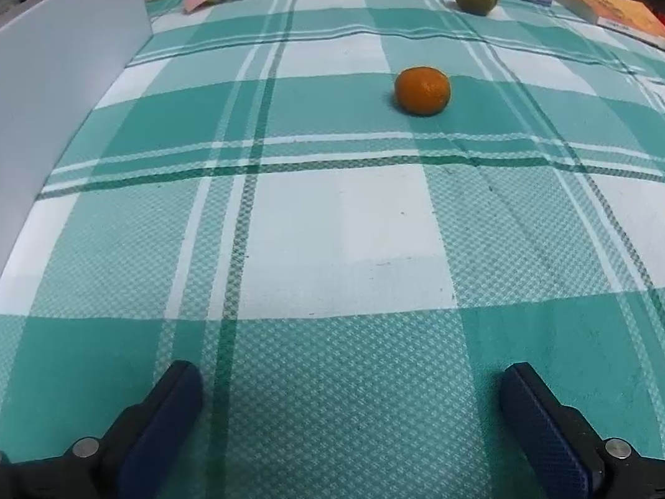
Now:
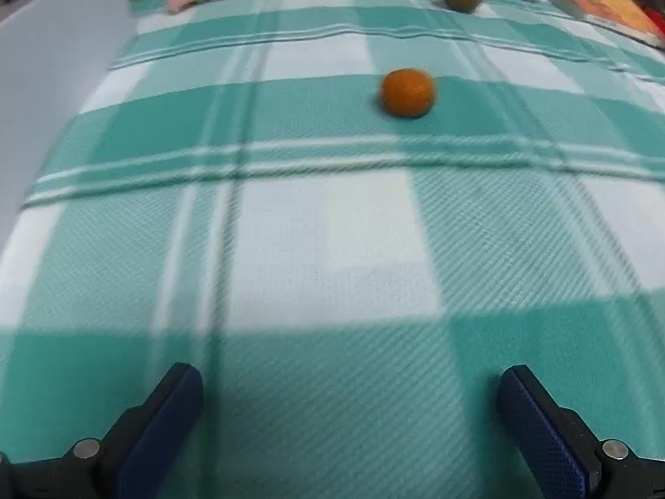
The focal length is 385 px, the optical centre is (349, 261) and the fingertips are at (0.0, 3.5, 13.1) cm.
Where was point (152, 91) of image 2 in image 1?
[169, 87]
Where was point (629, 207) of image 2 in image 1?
[641, 206]
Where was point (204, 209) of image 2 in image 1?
[219, 201]
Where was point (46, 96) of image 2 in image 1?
[61, 91]
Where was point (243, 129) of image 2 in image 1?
[258, 124]
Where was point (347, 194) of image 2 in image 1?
[361, 188]
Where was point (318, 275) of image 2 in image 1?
[331, 267]
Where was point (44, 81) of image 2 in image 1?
[62, 75]
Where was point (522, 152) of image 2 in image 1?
[534, 150]
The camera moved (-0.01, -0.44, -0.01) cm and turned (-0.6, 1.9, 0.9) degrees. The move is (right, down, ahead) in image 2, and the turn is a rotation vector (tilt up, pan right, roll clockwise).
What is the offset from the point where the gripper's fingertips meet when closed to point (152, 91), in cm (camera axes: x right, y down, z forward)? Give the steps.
In image 1: (169, 87)
Lens distortion: too large to triangulate
Depth by eye: about 22.9 cm
Right of the camera: about -14.0 cm
Down from the camera: about -12.1 cm
Offset = (right, down, depth) - fingertips = (-14.0, -12.1, 22.9) - (0.0, 3.5, 13.1) = (-14.0, -15.6, 9.8) cm
Between the fingers? no
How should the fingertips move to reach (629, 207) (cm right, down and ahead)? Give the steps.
In image 1: (641, 206)
Lens distortion: too large to triangulate
Depth by eye: about 16.6 cm
Right of the camera: about 15.1 cm
Down from the camera: about -2.9 cm
Offset = (right, down, depth) - fingertips = (15.1, -2.9, 16.6) - (0.0, 3.5, 13.1) = (15.1, -6.4, 3.5) cm
Between the fingers? no
